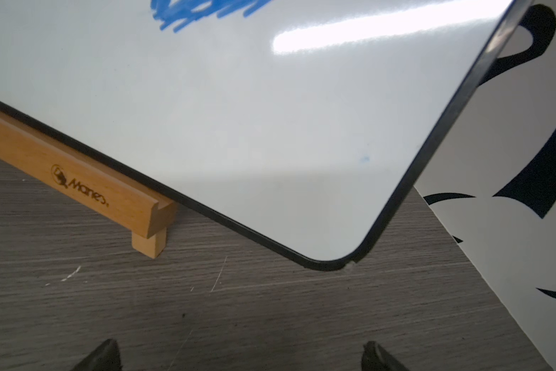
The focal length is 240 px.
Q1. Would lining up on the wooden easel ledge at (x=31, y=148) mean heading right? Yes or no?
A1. No

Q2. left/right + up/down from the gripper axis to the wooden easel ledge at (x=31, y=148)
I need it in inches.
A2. 5.1 in left, 2.3 in up.

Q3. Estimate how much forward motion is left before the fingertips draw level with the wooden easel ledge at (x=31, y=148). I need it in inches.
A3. 3.1 in forward.

